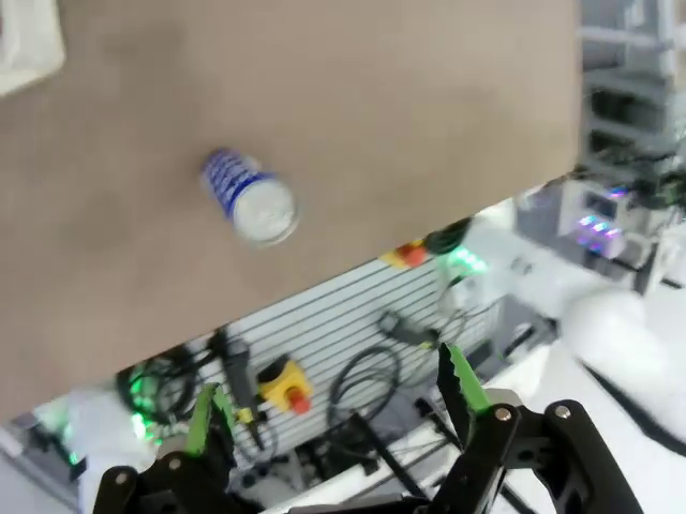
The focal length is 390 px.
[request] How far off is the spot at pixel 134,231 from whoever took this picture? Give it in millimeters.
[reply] 349
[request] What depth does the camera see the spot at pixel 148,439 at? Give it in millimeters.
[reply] 530
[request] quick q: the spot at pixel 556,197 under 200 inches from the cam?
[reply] yes
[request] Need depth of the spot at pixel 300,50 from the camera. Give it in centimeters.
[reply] 35.2
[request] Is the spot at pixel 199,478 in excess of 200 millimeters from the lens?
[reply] no
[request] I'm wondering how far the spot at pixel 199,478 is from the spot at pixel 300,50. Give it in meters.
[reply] 0.382
